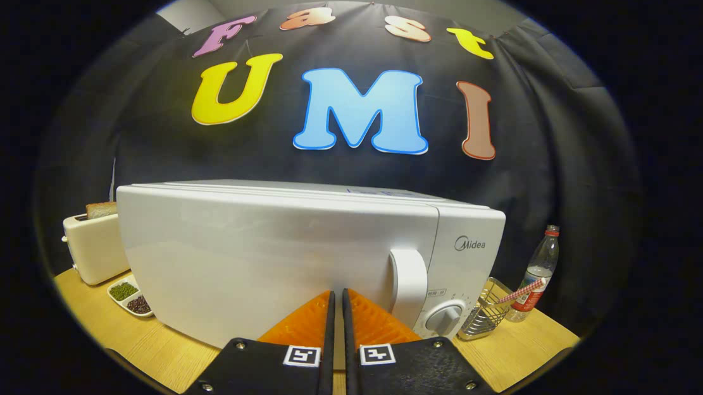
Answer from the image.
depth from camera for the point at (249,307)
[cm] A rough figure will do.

The depth is 13 centimeters.

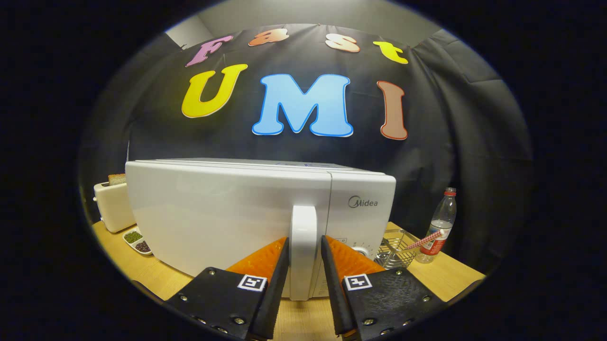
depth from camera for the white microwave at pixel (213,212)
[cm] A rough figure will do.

The depth is 13 centimeters.

